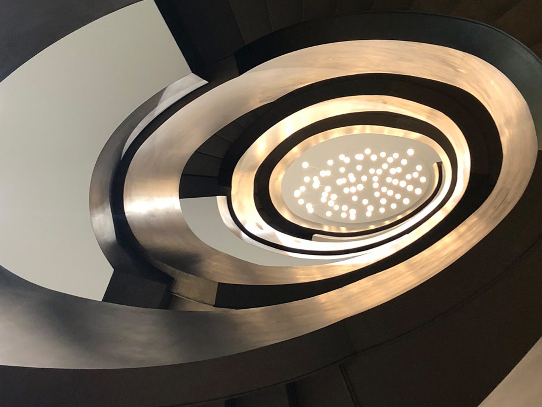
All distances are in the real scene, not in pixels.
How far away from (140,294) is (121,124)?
167 cm

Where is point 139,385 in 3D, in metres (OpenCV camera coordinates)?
(-0.64, 0.88, 2.16)

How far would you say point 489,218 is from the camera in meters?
3.20

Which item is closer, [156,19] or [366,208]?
[156,19]

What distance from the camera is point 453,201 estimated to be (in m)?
6.56

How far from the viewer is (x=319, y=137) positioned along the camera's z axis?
26.6 ft

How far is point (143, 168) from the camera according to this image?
5128 millimetres

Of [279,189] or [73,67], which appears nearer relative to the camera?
[73,67]

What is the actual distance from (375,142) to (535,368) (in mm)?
7262

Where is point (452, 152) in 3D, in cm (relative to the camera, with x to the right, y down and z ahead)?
(281, -79, 774)

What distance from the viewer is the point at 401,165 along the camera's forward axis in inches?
349

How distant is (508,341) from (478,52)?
271 cm

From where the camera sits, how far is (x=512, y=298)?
2.47 metres

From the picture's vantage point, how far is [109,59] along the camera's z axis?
3.79m

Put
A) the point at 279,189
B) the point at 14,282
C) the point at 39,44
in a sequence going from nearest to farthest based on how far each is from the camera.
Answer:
the point at 39,44
the point at 14,282
the point at 279,189

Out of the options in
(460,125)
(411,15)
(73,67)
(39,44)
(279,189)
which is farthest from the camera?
(279,189)

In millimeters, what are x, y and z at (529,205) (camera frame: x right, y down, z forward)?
(1385, 19, 2710)

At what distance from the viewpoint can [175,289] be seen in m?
4.77

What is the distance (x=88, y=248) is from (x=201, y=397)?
2.56 meters

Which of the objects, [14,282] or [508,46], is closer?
[14,282]

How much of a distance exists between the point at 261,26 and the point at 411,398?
131 inches

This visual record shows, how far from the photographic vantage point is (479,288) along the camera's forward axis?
8.33 feet

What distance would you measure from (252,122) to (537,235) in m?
4.91
